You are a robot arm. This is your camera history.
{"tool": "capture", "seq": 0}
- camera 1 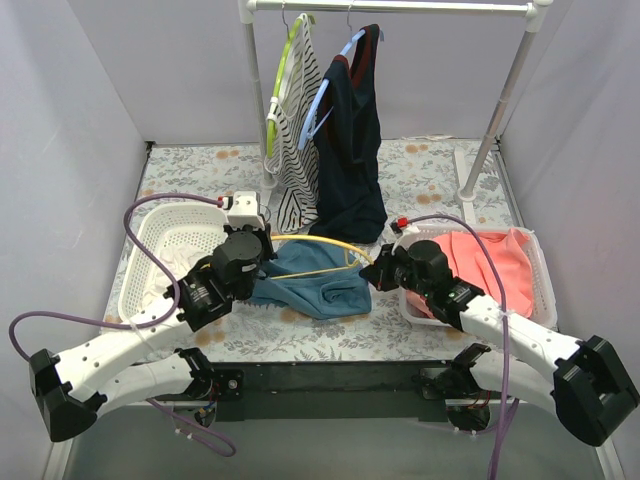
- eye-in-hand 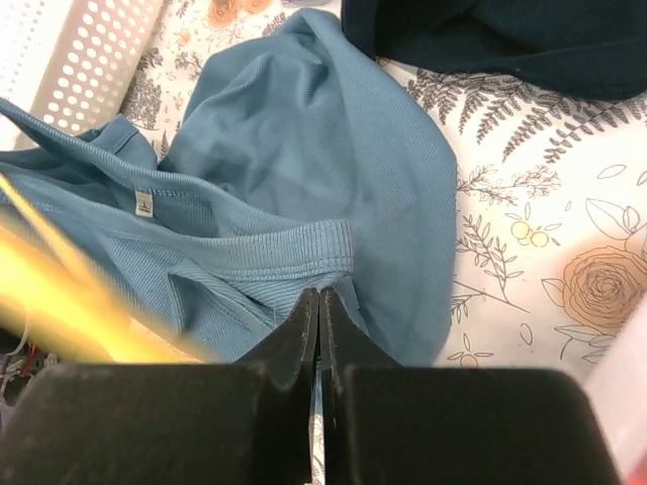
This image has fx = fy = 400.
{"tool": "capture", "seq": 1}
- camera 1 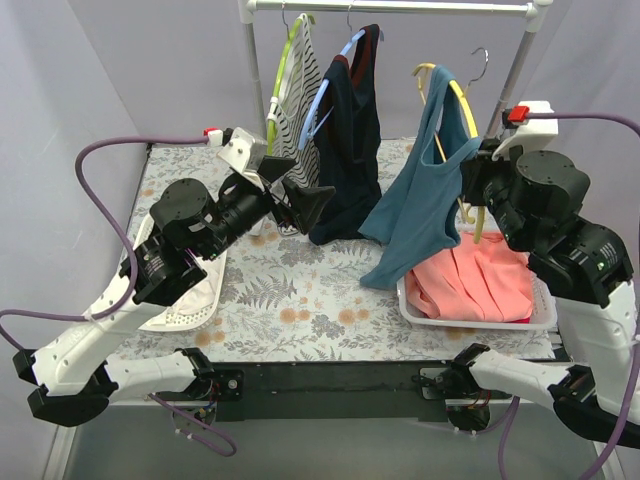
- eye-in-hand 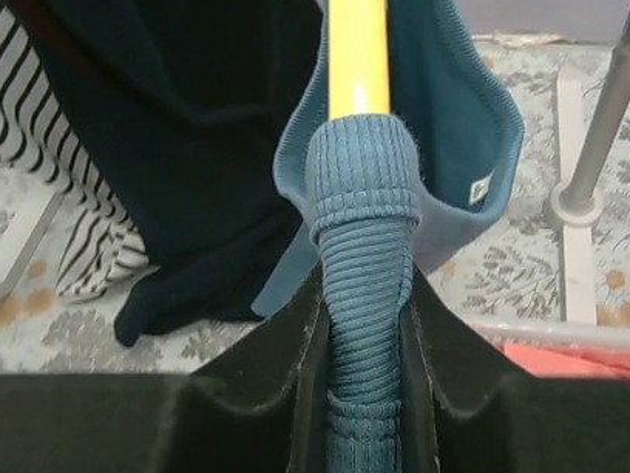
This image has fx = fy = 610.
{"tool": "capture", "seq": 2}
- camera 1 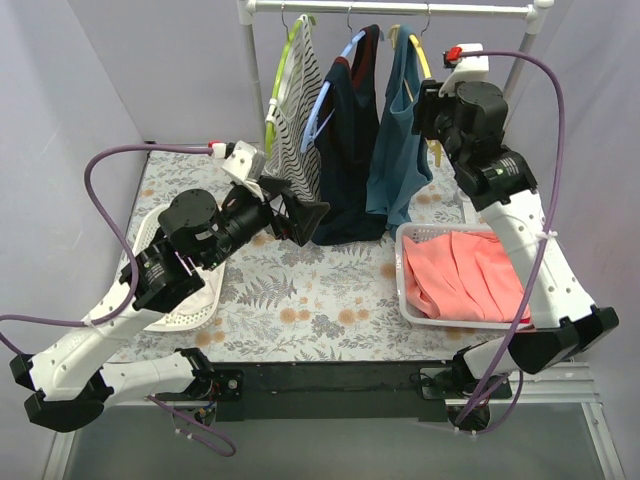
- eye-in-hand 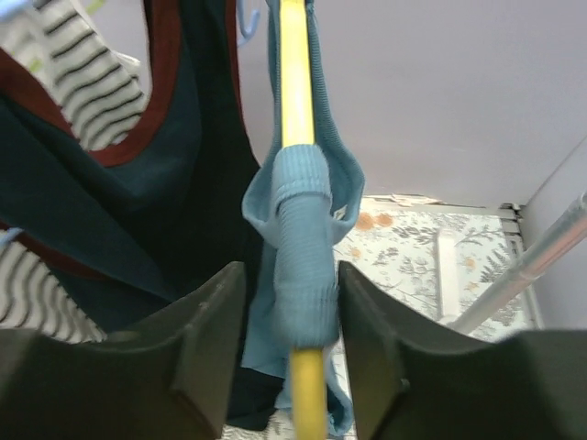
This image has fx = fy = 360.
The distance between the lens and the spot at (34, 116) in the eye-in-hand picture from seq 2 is 18.4 cm.
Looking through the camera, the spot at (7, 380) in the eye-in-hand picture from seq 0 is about 44.5 cm away.
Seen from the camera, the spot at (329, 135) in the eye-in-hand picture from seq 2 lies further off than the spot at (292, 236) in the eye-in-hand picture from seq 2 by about 4.8 cm.
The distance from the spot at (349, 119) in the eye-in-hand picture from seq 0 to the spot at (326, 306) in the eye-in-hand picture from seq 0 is 15.0 cm.
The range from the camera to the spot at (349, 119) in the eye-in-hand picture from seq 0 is 23.7 cm.
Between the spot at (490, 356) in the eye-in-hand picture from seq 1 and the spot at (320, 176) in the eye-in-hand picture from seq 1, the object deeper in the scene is the spot at (320, 176) in the eye-in-hand picture from seq 1.
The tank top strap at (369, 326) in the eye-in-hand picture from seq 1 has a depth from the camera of 10.4 cm.
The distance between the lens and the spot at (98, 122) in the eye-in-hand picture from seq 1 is 45.6 cm.
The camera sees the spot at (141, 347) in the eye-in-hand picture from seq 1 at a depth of 63.3 cm.
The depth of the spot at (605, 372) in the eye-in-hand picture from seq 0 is 10.3 cm.
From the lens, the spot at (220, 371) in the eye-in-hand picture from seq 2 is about 10.4 cm away.
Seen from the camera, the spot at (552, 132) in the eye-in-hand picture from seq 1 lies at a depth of 68.3 cm.
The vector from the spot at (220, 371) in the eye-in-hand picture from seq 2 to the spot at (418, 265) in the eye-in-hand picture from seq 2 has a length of 56.1 cm.
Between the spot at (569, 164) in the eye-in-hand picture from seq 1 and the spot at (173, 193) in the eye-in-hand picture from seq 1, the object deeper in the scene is the spot at (569, 164) in the eye-in-hand picture from seq 1.
